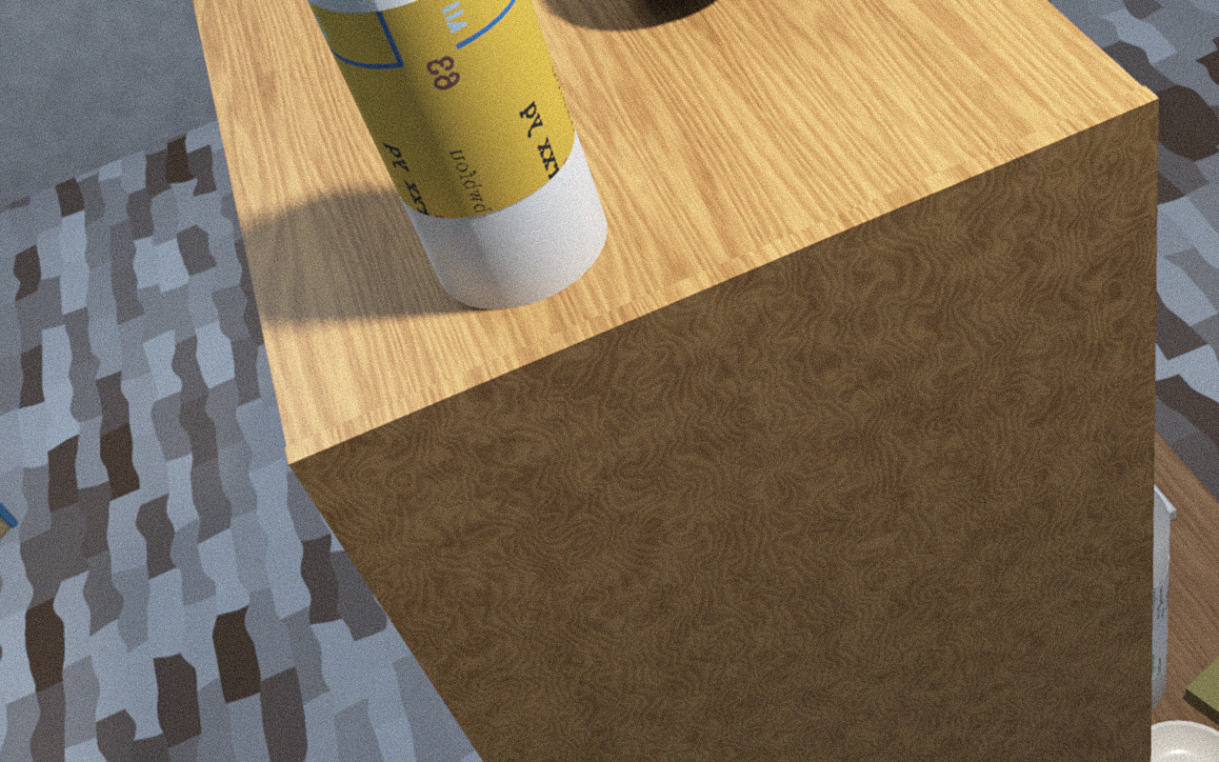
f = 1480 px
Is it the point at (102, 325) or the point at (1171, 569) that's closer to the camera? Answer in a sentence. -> I'd say the point at (1171, 569).
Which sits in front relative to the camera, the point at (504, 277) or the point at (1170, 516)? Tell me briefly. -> Closer: the point at (504, 277)
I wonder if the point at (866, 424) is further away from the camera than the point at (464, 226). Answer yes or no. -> yes
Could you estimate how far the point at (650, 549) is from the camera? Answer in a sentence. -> Its depth is about 53.4 centimeters.
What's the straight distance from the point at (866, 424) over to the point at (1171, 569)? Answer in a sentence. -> The distance is about 66.7 centimeters.
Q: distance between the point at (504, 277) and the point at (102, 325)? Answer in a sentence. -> They're about 293.2 centimeters apart.
